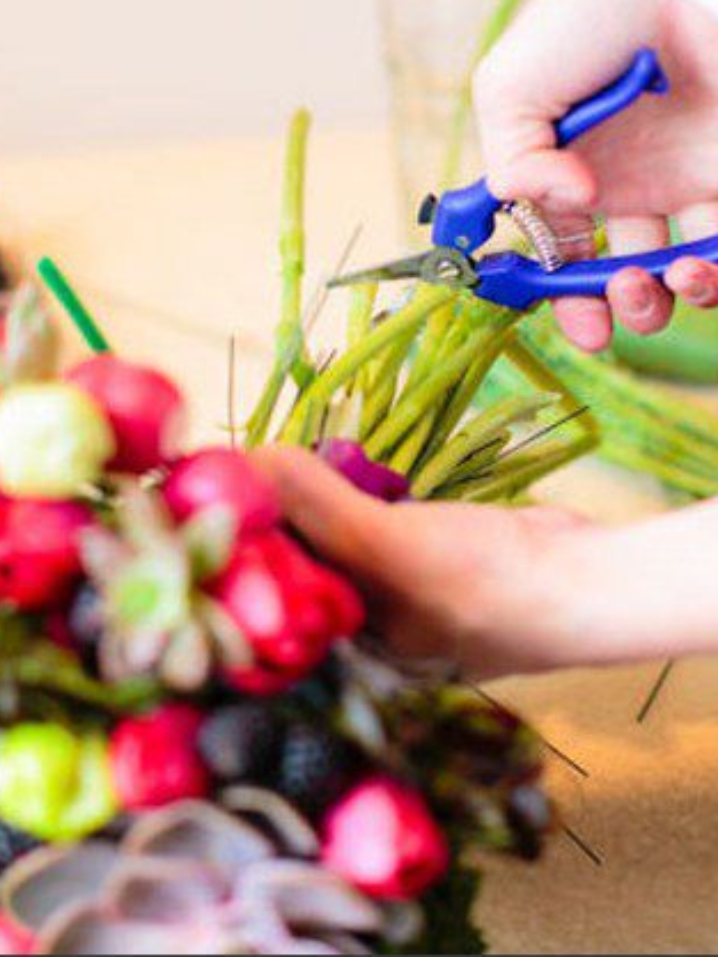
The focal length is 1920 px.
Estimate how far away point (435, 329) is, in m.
0.704
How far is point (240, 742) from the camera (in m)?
0.449
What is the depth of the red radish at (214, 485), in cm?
46.6
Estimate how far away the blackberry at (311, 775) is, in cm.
44.9
